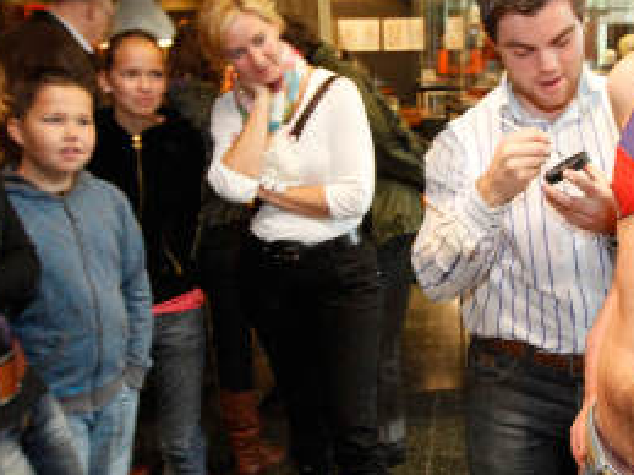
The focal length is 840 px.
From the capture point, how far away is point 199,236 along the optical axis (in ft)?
9.62

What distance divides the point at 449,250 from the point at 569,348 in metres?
0.31

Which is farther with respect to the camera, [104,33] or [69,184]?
[104,33]

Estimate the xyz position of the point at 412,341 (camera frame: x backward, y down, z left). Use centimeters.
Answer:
(-526, 65, -59)

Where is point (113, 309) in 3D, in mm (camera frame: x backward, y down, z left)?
(-2113, 181, 510)

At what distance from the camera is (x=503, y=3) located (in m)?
1.66

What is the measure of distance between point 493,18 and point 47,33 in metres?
1.15

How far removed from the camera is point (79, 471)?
1852 mm

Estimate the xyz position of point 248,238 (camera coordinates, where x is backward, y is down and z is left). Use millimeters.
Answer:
(-2617, 3, 213)

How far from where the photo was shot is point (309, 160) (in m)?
2.50

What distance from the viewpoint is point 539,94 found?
173cm

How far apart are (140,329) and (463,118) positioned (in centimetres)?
101

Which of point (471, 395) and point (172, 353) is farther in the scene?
point (172, 353)

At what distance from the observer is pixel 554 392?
170 centimetres

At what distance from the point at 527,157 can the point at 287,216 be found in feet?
3.72

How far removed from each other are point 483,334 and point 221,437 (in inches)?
97.0

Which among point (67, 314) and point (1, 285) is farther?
point (67, 314)

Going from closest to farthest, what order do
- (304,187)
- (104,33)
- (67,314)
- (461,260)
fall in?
(461,260) < (67,314) < (304,187) < (104,33)

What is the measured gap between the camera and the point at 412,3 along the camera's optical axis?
68.3ft

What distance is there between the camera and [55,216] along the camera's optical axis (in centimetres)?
206

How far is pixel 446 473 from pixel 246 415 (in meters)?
0.87

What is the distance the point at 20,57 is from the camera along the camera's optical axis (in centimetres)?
214

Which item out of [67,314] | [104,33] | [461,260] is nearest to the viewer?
[461,260]
